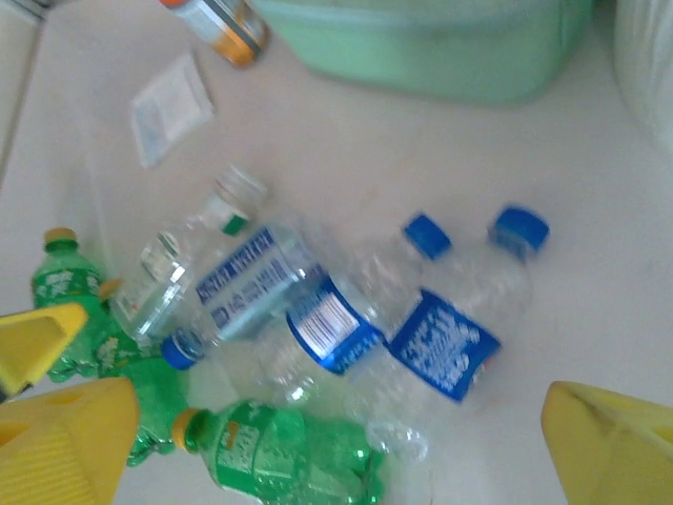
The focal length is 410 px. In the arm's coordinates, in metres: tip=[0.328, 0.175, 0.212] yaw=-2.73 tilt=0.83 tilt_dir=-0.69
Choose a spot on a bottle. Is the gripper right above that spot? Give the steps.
Bottle: pixel (475, 289)
Where the gripper would land: (455, 377)
Error right in the image ≈ 0.012 m
Error up in the image ≈ 0.046 m
Image right, in the arm's axes = (cos(yaw), sin(yaw)) = (cos(-2.73), sin(-2.73)) = (-0.916, -0.400)
Image up, in the arm's axes = (-sin(yaw), cos(yaw)) = (0.400, -0.916)
Move = error right × image right + error up × image up = 0.012 × (-0.916, -0.400) + 0.046 × (0.400, -0.916) = (0.007, -0.047) m
New position = tip + move = (0.328, 0.175) + (0.007, -0.047) = (0.335, 0.128) m
Length of the move = √(0.007² + (-0.047)²) = 0.048 m
Lined up (within 0.02 m)? 0.048 ≥ 0.02, so no
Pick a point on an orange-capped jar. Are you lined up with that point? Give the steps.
Orange-capped jar: pixel (225, 23)
Where the gripper would land: (455, 377)
Error right in the image ≈ -0.177 m
Error up in the image ≈ 0.290 m
Image right, in the arm's axes = (cos(yaw), sin(yaw)) = (cos(-2.73), sin(-2.73)) = (-0.916, -0.400)
Image up, in the arm's axes = (-sin(yaw), cos(yaw)) = (0.400, -0.916)
Move = error right × image right + error up × image up = -0.177 × (-0.916, -0.400) + 0.290 × (0.400, -0.916) = (0.278, -0.195) m
New position = tip + move = (0.328, 0.175) + (0.278, -0.195) = (0.606, -0.020) m
Length of the move = √(0.278² + (-0.195)²) = 0.340 m
Lined up (within 0.02 m)? 0.340 ≥ 0.02, so no
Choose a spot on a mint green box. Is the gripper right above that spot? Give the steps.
Mint green box: pixel (491, 52)
Where the gripper would land: (455, 377)
Error right in the image ≈ 0.033 m
Error up in the image ≈ 0.178 m
Image right, in the arm's axes = (cos(yaw), sin(yaw)) = (cos(-2.73), sin(-2.73)) = (-0.916, -0.400)
Image up, in the arm's axes = (-sin(yaw), cos(yaw)) = (0.400, -0.916)
Move = error right × image right + error up × image up = 0.033 × (-0.916, -0.400) + 0.178 × (0.400, -0.916) = (0.041, -0.176) m
New position = tip + move = (0.328, 0.175) + (0.041, -0.176) = (0.369, -0.001) m
Length of the move = √(0.041² + (-0.176)²) = 0.181 m
Lined up (within 0.02 m)? 0.181 ≥ 0.02, so no
